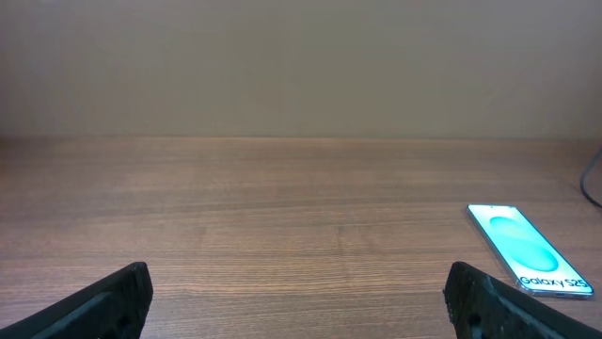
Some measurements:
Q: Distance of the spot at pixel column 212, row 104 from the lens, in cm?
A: 59.7 cm
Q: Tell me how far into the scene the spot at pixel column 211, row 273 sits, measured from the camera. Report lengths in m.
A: 0.317 m
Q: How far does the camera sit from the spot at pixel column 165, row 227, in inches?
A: 14.8 in
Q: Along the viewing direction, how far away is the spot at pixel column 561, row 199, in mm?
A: 464 mm
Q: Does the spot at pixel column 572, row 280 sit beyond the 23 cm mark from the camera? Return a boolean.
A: true
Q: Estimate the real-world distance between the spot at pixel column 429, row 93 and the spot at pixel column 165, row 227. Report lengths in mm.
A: 539 mm
